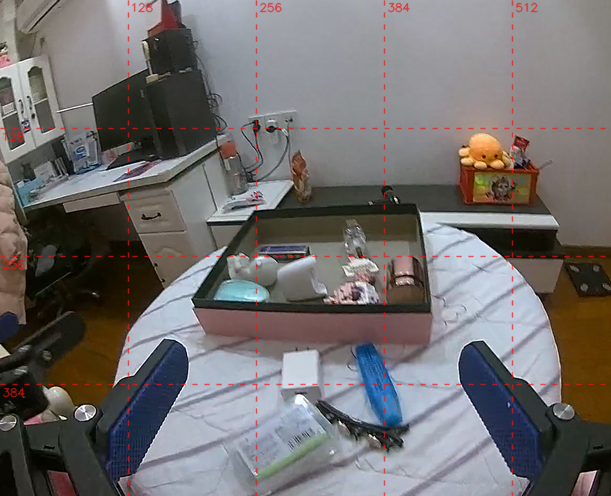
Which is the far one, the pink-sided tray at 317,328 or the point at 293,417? The pink-sided tray at 317,328.
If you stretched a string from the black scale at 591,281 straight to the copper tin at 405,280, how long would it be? ~59.5 in.
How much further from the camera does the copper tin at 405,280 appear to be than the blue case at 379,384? ~2.9 in.
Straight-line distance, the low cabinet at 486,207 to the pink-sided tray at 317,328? ~43.0 in.
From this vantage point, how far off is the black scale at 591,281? ~44.6 in.
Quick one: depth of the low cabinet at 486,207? ~45.2 in.
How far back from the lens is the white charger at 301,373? ~12.1 in.
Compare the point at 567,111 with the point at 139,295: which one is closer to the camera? The point at 567,111.
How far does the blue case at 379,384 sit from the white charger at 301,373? ~3.0 in.
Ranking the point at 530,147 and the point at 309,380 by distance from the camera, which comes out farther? The point at 530,147.
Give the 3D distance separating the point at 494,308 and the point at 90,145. ~94.0 in.
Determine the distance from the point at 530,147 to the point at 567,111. ~10.8 in.
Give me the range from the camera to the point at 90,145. ~71.1 in.
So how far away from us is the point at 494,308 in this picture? ~13.5 in.
